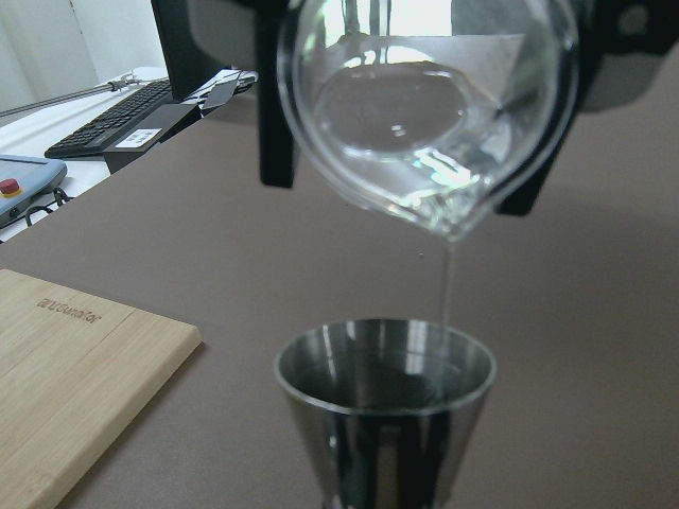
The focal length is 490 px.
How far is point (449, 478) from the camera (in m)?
0.118
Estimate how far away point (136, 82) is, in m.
1.364
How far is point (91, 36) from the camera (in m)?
2.004
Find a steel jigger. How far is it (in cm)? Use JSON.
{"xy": [388, 393], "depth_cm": 13.8}
